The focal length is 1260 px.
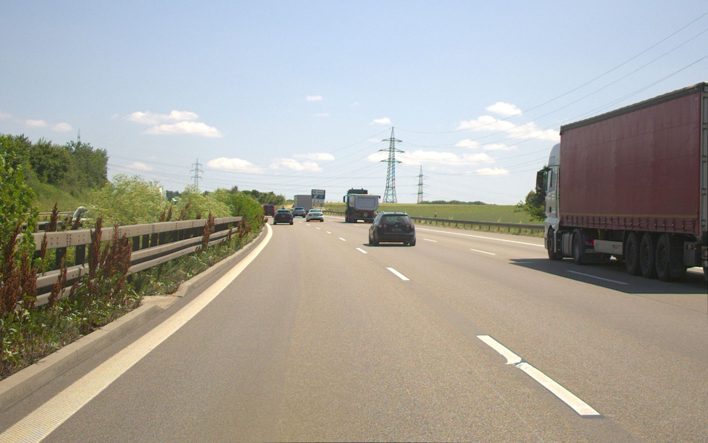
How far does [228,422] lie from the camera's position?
9175 mm

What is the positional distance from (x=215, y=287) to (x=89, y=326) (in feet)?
36.3

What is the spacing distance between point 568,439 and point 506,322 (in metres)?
9.55

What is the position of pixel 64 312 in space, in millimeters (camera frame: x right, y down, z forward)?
(-3027, 995, 13326)

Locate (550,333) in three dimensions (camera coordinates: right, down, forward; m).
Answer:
(2.58, 1.49, 16.36)

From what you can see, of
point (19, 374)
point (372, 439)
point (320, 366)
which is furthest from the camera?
point (320, 366)

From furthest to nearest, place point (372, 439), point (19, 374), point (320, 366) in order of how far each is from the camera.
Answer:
point (320, 366) > point (19, 374) > point (372, 439)

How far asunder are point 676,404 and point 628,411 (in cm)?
62

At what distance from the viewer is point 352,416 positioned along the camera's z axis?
374 inches

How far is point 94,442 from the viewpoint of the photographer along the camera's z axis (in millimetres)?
8406

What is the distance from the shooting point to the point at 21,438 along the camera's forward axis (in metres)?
8.45

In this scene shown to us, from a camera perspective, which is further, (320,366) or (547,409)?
(320,366)

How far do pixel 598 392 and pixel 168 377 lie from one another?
3.86 m

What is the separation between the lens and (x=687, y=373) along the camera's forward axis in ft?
40.4

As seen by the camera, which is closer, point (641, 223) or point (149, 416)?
point (149, 416)

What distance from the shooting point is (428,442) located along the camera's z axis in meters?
8.42

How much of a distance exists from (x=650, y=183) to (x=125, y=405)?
21.0 m

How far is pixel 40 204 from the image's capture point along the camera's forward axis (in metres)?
11.3

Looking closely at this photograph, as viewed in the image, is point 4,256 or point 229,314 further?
point 229,314

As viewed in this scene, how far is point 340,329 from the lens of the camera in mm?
16558

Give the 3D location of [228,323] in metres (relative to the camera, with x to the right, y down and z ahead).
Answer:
(-1.68, 1.45, 17.25)

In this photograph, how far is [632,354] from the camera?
45.6 ft

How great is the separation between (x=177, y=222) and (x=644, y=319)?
41.5 feet
